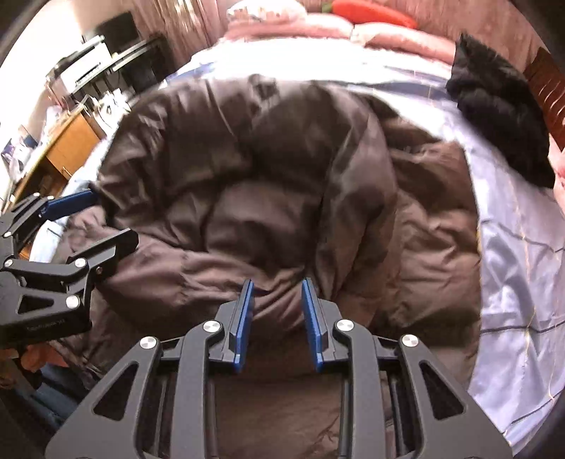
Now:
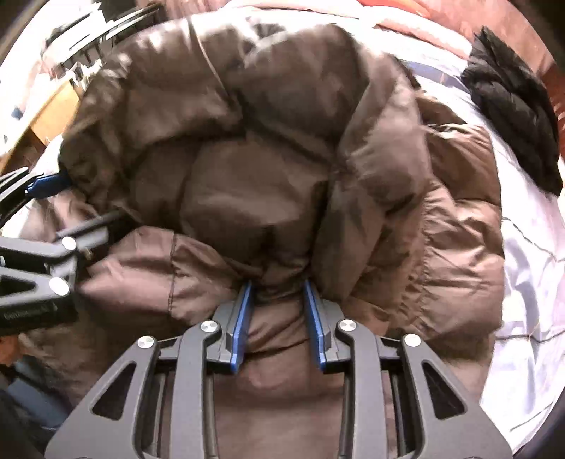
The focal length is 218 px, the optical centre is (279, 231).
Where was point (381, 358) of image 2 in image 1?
on the gripper
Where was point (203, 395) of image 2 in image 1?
on the gripper
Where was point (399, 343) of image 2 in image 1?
on the gripper
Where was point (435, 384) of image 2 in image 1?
on the gripper
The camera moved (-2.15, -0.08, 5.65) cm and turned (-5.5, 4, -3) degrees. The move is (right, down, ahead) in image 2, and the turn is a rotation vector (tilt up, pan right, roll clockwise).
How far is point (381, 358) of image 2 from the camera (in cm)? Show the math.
Same point in image 1: it moves with the camera, so can't triangulate
Estimated depth: about 6.0 cm
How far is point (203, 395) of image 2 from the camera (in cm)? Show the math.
Same point in image 1: it moves with the camera, so can't triangulate
Estimated depth: about 4.4 cm
